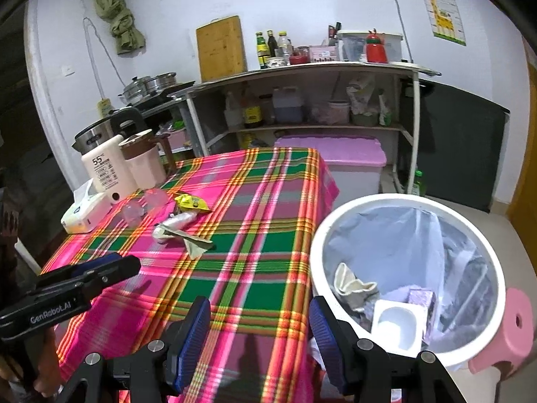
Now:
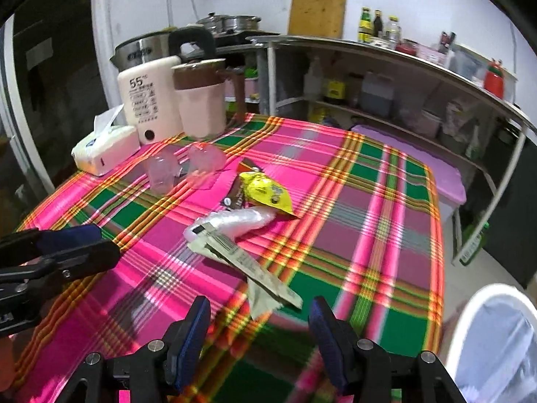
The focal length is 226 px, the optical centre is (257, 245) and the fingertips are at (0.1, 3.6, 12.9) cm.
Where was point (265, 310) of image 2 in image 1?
[198, 255]
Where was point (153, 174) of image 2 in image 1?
[128, 215]
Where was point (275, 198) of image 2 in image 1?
[195, 204]
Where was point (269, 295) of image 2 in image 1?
[197, 246]
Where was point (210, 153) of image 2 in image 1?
[159, 194]
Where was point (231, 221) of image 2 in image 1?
[174, 221]
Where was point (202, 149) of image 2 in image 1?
[152, 192]
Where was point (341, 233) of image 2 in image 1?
[238, 209]
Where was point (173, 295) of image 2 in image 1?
[152, 266]
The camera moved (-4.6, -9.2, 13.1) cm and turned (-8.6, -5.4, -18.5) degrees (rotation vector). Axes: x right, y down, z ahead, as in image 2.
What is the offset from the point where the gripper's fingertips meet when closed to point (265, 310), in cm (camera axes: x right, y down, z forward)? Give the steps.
Match in image 1: (198, 255)
Lens distortion: small
Corrected for the turn = (198, 255) rotated by (8.6, 5.4, 18.5) degrees = (225, 206)
Parallax in y = 206 − 310 = -104 px
Pixels from centre = 206 − 245 = -39 px
Depth = (focal length × move down − pixels from centre × move ahead) / parallax = (226 × (-9.2) − (-39) × 13.1) / (-104) = (-2079.2 − (-510.9)) / (-104) = -1568.3 / (-104) = 15.1 cm
Right of the camera ≈ 0.5 cm
Down from the camera ≈ 4.5 cm
From the fingertips = (right, down, depth) − fingertips = (0.5, 4.5, 15.1) − (0.1, 3.6, 12.9) = (0.4, 0.9, 2.2) cm
Between the fingers? no
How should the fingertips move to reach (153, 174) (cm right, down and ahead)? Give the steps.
Match in image 1: (128, 215)
Lens distortion: too large to triangulate
Estimated depth ≈ 22.9 cm
Right of the camera ≈ -11.9 cm
Down from the camera ≈ -8.2 cm
From the fingertips = (right, down, depth) − fingertips = (-11.9, -8.2, 22.9) − (0.1, 3.6, 12.9) = (-12.0, -11.8, 10.0) cm
Between the fingers? no
